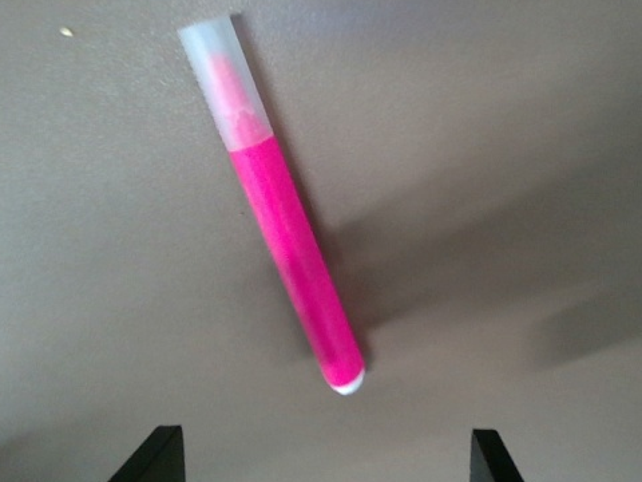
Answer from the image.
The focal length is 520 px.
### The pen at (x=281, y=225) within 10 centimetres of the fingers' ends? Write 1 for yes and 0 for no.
1

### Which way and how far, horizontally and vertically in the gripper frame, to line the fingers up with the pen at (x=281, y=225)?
1.6 centimetres left, then 6.8 centimetres up

